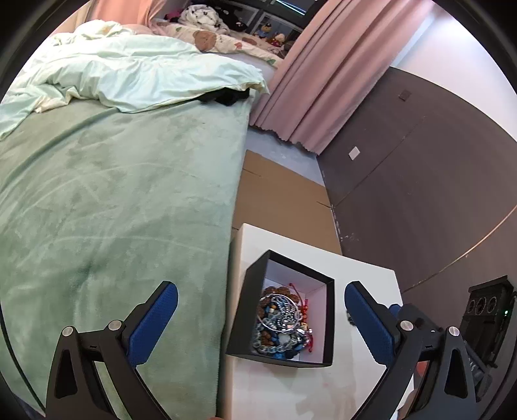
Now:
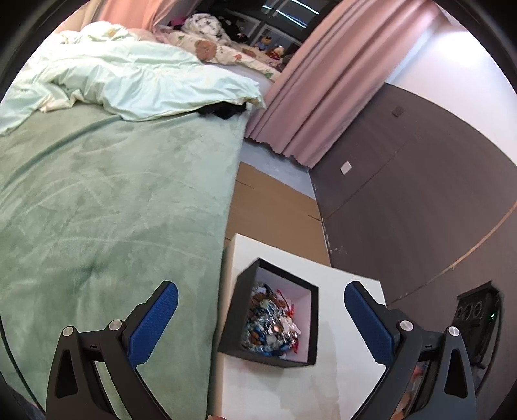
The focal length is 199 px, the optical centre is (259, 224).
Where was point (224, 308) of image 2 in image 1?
[232, 305]
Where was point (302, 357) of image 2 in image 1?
[317, 356]
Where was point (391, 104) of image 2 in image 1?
[398, 88]
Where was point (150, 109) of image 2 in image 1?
[148, 99]
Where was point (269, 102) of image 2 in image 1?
[272, 88]
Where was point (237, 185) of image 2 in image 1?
[244, 174]
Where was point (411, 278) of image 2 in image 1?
[424, 265]
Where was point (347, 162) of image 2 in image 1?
[356, 147]
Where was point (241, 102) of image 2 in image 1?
[244, 88]
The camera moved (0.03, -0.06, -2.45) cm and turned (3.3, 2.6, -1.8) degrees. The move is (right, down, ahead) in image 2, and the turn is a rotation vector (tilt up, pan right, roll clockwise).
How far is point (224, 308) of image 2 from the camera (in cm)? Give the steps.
Same point in image 1: (232, 305)
Lens distortion: too large to triangulate
Depth by eye ≈ 25.0 cm
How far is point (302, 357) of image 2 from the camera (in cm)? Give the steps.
Same point in image 1: (317, 356)
Lens distortion: too large to triangulate
Depth by eye ≈ 21.0 cm
